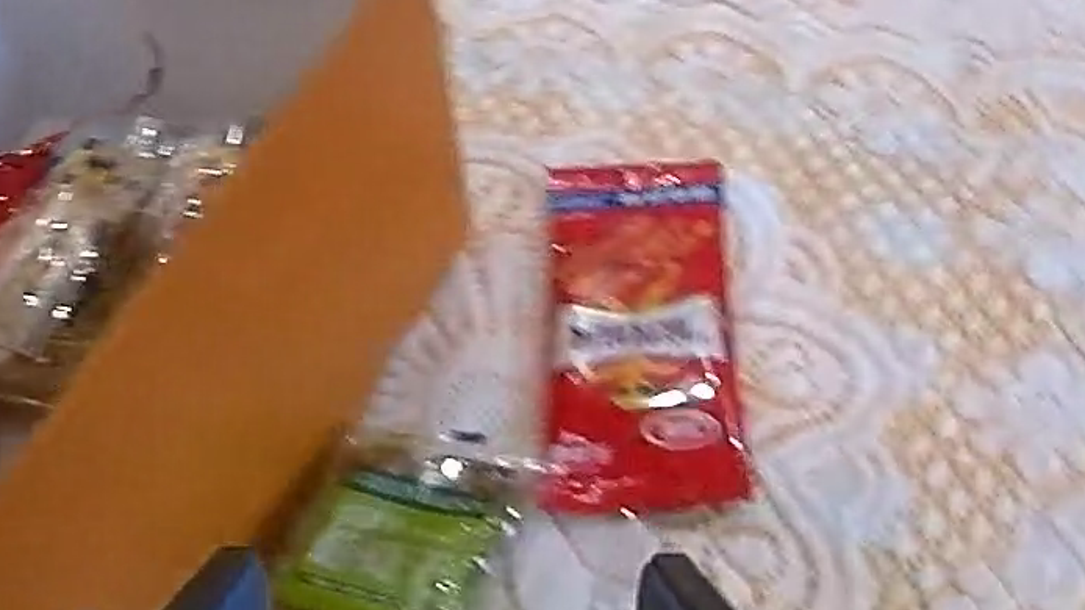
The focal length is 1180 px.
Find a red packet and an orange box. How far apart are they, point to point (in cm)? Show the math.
Red packet: pixel (643, 404), depth ≈ 35.3 cm
Orange box: pixel (243, 354), depth ≈ 30.1 cm
Offset across the image ≈ 11.3 cm
Depth offset = 35.3 - 30.1 = 5.2 cm
Distance = sqrt(offset across the image^2 + depth offset^2) = sqrt(11.3^2 + 5.2^2) = 12.4 cm
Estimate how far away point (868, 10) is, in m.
0.481
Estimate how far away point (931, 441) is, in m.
0.340
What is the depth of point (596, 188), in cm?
41.8
